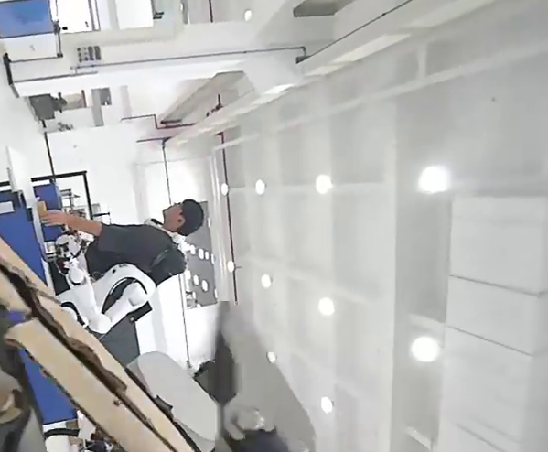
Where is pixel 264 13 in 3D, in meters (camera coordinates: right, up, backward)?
(-0.204, 3.571, -8.335)

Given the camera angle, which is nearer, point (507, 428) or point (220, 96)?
point (507, 428)

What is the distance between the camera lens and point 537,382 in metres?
7.330

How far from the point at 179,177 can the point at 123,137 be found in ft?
5.053

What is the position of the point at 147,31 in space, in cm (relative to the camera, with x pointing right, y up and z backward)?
(-204.1, 317.8, -749.7)

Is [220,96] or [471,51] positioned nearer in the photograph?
[471,51]

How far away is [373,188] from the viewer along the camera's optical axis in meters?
8.576

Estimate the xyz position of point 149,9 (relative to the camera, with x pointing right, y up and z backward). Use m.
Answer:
(-2.097, 3.677, -7.859)

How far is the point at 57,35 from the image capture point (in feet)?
21.173

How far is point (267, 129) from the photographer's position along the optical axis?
10.297 metres

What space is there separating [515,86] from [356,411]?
5979 mm

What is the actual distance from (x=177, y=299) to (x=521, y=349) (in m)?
6.076

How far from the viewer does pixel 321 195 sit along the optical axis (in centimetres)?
931.5

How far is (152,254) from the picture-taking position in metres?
2.598

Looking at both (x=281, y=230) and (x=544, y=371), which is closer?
(x=544, y=371)

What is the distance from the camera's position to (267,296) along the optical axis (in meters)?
10.406

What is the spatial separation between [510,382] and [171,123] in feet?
26.809

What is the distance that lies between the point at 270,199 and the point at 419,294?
370.7 cm

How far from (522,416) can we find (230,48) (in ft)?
24.557

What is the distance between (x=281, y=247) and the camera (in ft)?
33.649

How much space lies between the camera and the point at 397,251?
8320mm
